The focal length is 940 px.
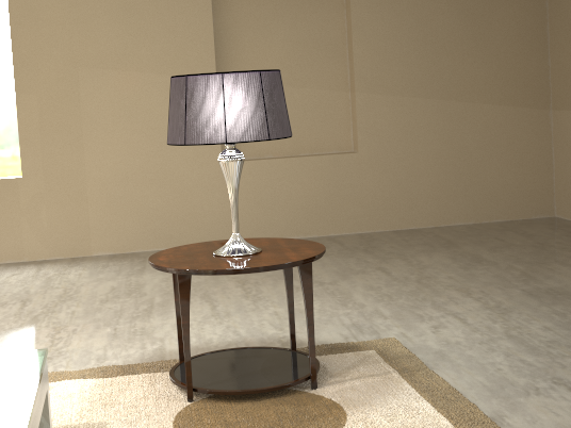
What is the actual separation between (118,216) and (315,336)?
2.92m

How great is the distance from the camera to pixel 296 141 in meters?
7.14

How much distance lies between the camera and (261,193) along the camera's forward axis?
6988 mm

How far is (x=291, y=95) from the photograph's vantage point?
23.3 ft

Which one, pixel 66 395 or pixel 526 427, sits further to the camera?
pixel 66 395

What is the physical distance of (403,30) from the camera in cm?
704

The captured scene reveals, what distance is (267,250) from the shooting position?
3601 mm

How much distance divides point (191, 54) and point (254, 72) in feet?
11.6

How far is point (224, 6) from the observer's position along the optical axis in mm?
6919

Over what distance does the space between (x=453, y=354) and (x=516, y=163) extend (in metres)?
3.71

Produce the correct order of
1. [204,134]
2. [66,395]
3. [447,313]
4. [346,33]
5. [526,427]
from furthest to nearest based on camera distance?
[346,33] → [447,313] → [66,395] → [204,134] → [526,427]

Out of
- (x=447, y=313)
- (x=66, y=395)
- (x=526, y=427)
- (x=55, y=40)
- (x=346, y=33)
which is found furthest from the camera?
(x=346, y=33)

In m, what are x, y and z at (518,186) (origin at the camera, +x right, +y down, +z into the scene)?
(1.79, -0.21, 7.35)

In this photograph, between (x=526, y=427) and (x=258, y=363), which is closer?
(x=526, y=427)

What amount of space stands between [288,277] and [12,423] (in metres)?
3.17

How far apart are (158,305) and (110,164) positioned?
196 cm

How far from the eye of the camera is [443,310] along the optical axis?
4642 mm

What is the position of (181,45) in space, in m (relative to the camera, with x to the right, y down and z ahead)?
(-0.75, -1.22, 6.76)

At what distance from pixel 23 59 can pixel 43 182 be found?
89cm

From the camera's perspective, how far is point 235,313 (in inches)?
189

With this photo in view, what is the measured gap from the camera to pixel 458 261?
585cm

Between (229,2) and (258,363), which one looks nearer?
(258,363)

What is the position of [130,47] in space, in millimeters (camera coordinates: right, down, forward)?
(-1114, -1198, 6690)
